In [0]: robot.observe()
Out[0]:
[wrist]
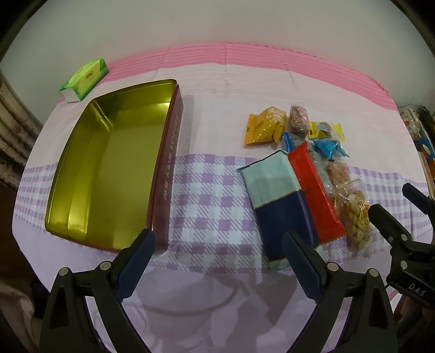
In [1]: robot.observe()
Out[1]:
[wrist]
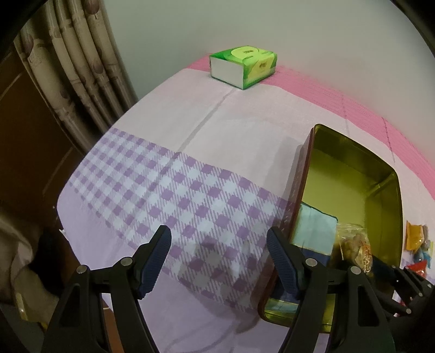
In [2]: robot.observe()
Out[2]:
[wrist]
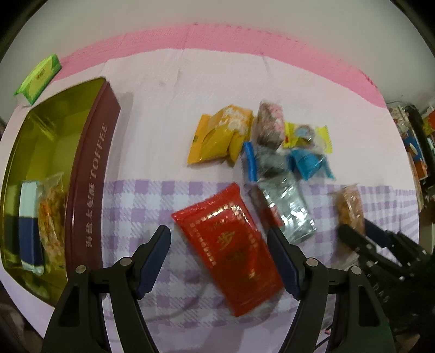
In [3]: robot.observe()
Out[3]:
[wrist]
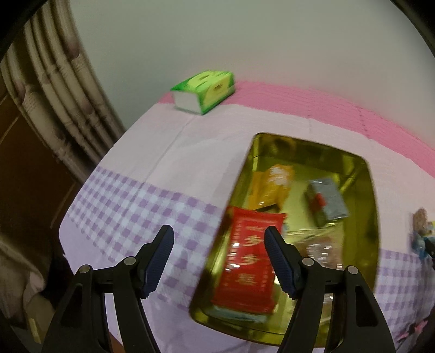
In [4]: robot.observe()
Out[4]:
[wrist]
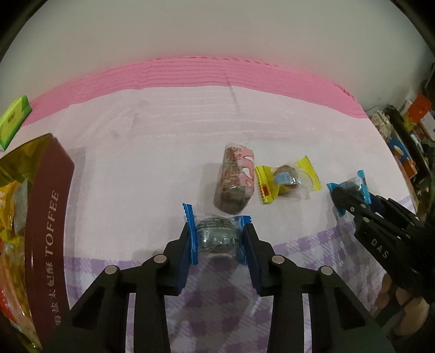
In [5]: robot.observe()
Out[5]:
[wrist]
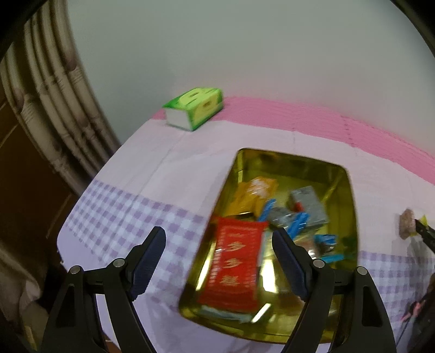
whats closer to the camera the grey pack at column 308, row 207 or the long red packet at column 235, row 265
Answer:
long red packet
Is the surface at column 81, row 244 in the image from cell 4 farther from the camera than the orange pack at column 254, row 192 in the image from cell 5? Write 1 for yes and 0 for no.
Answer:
0
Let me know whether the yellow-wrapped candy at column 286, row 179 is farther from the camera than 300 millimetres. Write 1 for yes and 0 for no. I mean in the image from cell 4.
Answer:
0
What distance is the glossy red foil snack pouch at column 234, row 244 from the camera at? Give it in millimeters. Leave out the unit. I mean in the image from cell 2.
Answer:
123
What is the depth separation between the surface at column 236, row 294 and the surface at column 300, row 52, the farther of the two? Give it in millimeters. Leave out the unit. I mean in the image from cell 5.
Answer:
144
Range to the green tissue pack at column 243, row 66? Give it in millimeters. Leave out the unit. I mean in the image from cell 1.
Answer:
252
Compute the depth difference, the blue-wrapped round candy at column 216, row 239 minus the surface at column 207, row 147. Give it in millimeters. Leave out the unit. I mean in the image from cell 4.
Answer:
-60
